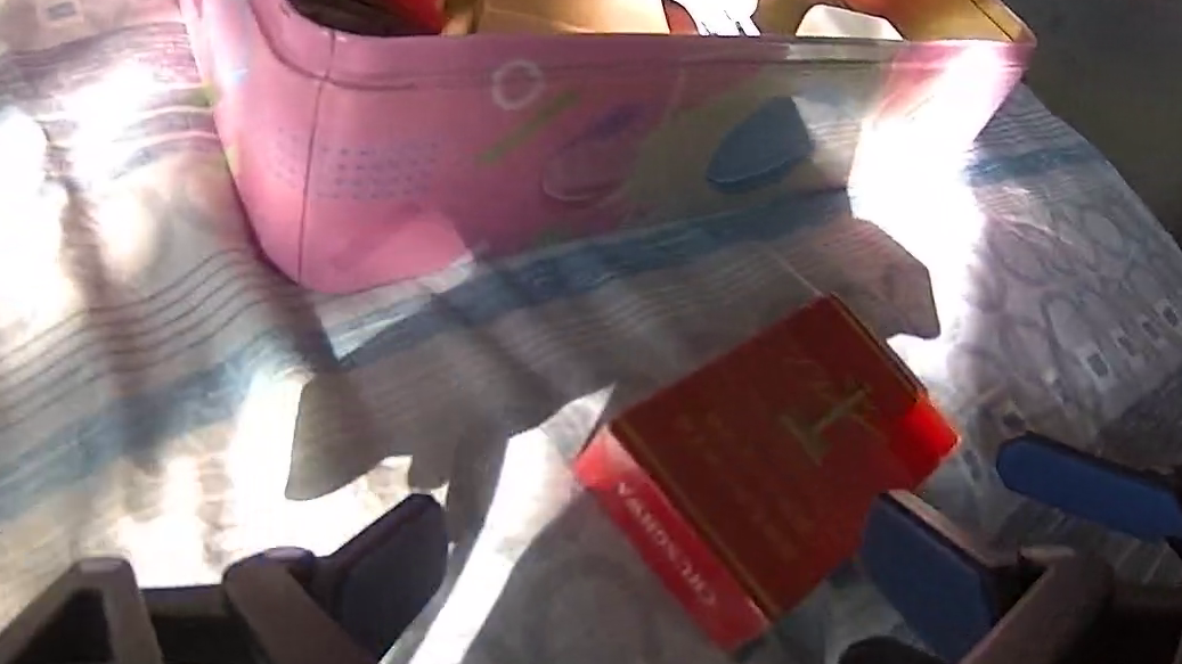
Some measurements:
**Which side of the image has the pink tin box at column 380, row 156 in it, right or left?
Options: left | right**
left

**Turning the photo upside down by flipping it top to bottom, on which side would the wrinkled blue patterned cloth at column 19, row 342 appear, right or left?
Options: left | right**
left

